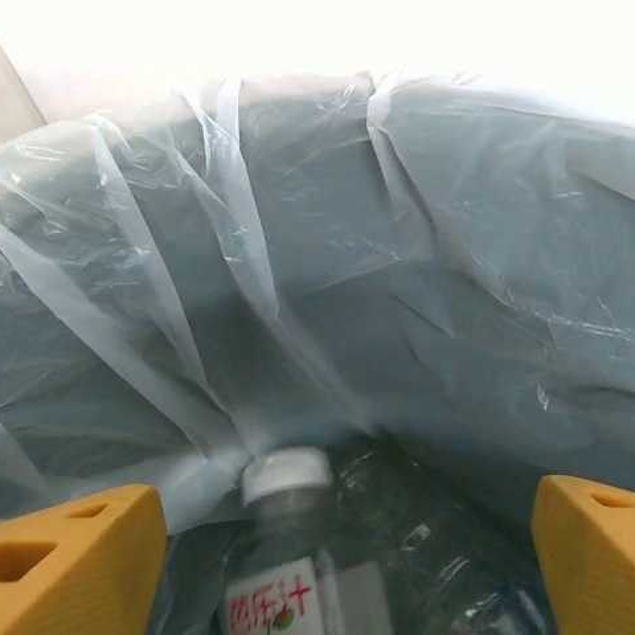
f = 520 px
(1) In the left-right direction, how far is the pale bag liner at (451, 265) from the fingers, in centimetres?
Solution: 3.0 right
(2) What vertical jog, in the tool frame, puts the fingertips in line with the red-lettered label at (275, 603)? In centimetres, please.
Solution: 12.3 down
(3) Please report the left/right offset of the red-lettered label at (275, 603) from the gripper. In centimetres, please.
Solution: 2.7 left
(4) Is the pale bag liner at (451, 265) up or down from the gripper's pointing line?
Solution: up
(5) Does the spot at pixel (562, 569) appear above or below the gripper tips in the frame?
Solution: below
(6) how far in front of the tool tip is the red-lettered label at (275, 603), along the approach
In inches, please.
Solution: 2.5
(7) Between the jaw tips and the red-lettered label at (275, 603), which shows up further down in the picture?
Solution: the red-lettered label at (275, 603)
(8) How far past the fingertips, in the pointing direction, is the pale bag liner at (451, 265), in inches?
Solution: 2.7
